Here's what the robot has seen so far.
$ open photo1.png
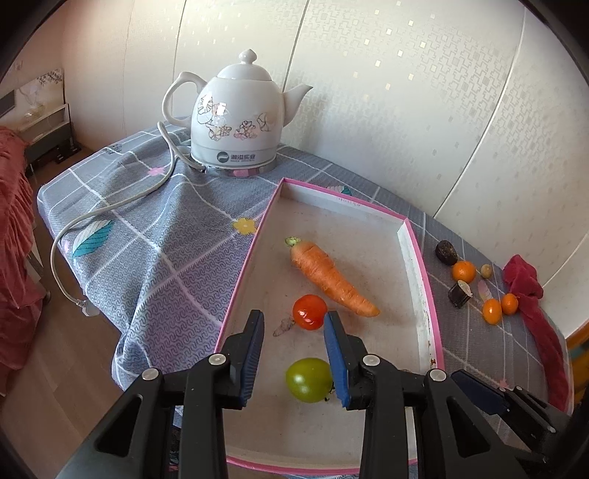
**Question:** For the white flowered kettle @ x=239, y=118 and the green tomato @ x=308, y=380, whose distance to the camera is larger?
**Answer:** white flowered kettle

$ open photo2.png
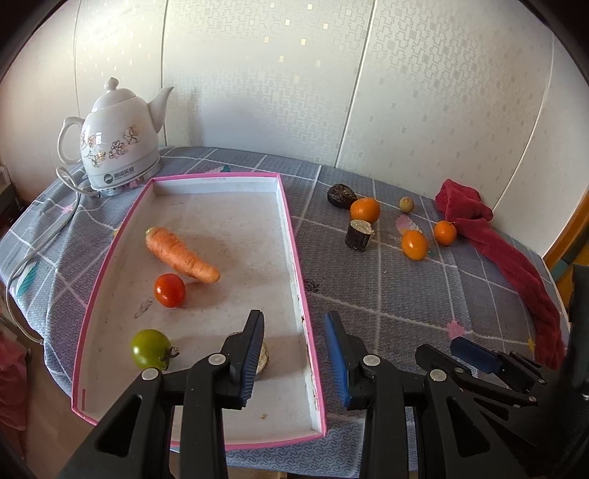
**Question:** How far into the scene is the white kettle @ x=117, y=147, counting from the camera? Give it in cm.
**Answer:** 23.3

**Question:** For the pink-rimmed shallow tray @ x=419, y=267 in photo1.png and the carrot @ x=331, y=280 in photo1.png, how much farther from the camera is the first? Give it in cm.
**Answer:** 3.7

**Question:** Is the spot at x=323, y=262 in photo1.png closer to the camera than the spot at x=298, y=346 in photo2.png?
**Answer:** Nope

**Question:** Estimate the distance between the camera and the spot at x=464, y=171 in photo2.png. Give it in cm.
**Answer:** 33.3

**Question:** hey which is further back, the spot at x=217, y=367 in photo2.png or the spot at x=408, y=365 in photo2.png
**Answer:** spot at x=408, y=365 in photo2.png

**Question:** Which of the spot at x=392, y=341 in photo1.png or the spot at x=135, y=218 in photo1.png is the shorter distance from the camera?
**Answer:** spot at x=392, y=341 in photo1.png

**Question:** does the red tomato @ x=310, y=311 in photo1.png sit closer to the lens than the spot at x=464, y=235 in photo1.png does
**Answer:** Yep

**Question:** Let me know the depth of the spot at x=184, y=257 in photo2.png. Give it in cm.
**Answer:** 18.8

